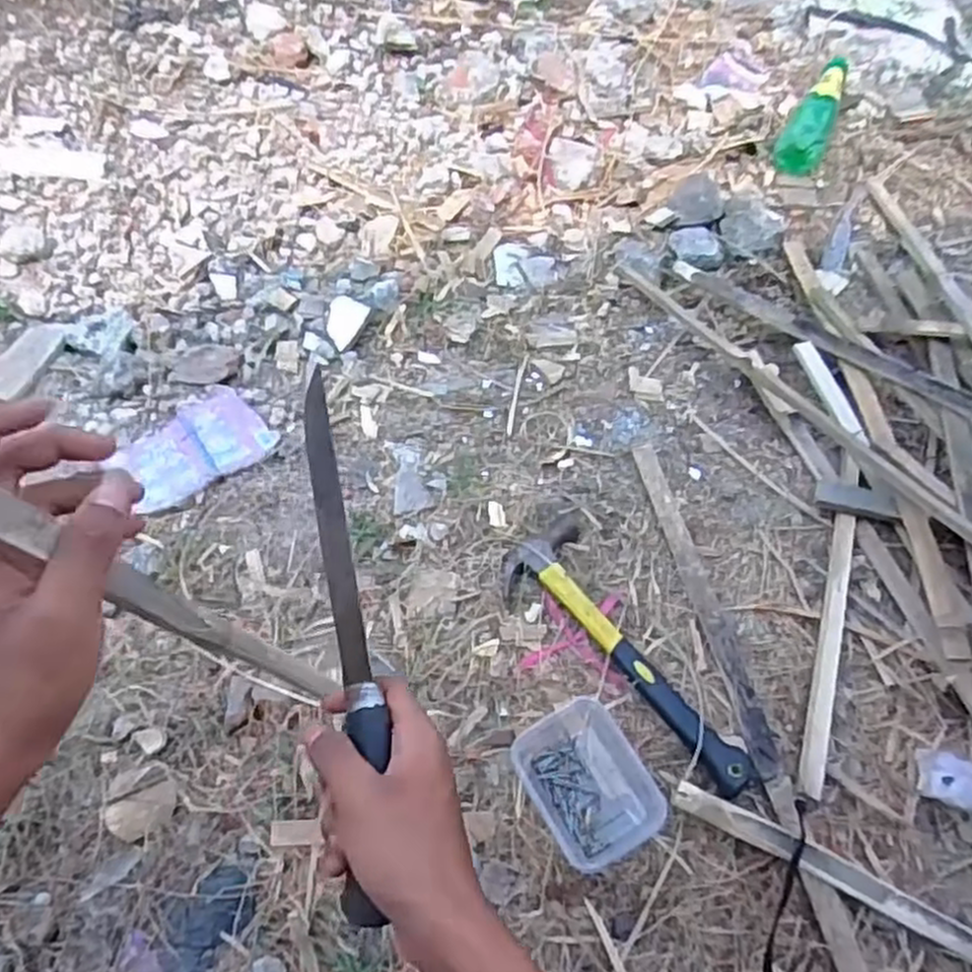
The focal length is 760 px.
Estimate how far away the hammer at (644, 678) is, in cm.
63.4
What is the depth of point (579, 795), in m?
0.565
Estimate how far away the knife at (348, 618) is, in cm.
41.9
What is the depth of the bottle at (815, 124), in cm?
101.3
